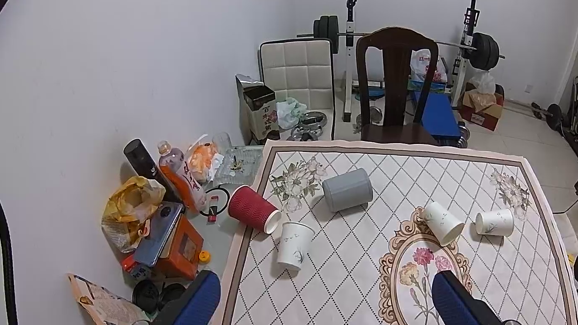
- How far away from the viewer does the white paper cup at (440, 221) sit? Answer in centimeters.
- Close to 53.7 cm.
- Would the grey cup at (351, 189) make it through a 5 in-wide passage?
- Yes
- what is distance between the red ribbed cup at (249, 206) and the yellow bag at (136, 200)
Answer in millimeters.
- That's roughly 280 mm.
